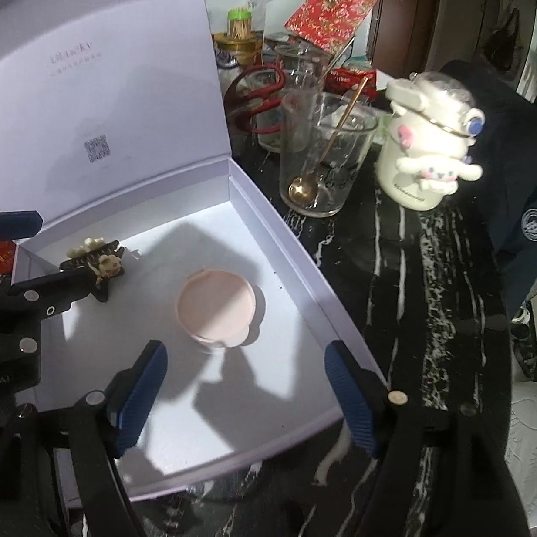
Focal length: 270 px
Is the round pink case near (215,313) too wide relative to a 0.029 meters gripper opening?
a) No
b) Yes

b) Yes

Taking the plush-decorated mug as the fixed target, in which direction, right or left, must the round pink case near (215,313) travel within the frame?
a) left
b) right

b) right

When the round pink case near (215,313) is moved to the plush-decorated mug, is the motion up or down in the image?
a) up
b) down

a) up

